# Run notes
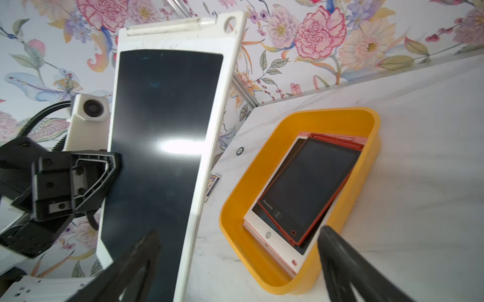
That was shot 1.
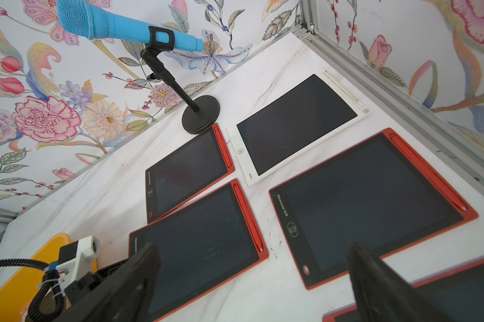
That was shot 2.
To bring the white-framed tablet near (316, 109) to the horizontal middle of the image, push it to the left.
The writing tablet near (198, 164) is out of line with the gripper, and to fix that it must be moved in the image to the right.
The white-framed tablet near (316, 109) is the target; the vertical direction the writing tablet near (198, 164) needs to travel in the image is up.
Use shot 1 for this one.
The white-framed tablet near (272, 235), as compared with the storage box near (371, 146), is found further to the left in the image.
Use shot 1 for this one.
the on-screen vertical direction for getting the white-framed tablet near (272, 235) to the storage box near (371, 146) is up
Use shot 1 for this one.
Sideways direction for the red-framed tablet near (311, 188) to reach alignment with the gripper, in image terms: left.
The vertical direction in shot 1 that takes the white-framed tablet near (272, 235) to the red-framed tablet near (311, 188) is up.
